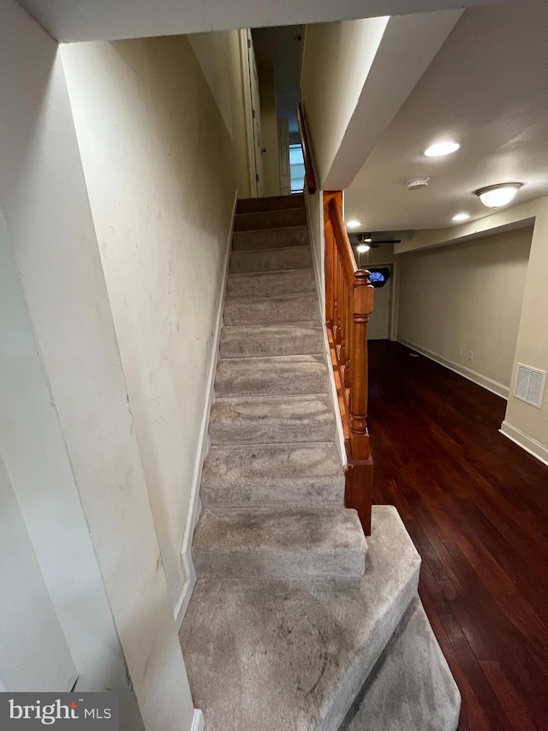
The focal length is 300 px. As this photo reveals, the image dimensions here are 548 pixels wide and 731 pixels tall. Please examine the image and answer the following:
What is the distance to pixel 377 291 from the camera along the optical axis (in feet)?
22.7

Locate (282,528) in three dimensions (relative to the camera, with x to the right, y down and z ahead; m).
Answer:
(0.04, 0.75, 1.41)

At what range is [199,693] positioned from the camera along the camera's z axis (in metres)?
0.99

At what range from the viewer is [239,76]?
3566mm

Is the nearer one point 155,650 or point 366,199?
point 155,650

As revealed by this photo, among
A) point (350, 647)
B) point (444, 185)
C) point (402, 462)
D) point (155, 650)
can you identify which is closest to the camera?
point (155, 650)

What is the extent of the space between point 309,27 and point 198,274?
66.5 inches

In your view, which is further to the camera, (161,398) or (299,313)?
(299,313)

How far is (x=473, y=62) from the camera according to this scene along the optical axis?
0.90 m

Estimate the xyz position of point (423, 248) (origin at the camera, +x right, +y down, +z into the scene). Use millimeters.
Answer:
(2394, -1880, 4887)

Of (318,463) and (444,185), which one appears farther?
(444,185)

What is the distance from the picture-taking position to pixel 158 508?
43.4 inches

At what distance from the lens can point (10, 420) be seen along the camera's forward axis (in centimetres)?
48

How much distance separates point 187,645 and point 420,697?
0.87 metres

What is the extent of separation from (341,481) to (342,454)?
152 millimetres

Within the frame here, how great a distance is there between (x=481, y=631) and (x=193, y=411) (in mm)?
1680

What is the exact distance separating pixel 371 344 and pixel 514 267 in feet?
10.8

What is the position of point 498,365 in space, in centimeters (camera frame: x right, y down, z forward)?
(292, 0, 397)

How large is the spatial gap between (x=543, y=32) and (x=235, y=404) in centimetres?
180

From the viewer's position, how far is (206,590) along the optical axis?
1.32m

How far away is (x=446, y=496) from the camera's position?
2199 mm

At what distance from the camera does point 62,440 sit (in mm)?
491

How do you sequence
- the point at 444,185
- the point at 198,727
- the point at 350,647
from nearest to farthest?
1. the point at 198,727
2. the point at 350,647
3. the point at 444,185
